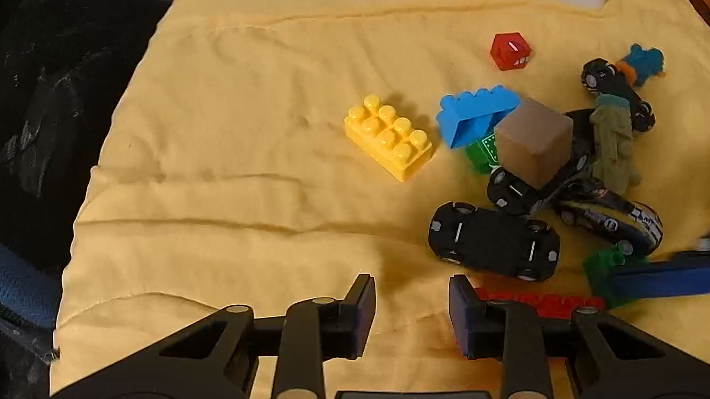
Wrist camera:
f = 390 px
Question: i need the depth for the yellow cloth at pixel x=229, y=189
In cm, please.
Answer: Roughly 20.7 centimeters.

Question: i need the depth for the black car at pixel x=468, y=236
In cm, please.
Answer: Roughly 18.6 centimeters.

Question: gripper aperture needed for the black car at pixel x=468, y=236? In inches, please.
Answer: It measures about 1.2 inches.

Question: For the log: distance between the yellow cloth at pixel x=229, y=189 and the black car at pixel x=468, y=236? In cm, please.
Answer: About 13.4 centimeters apart.

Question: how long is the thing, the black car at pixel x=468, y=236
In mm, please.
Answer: Around 66 millimeters, longest side.

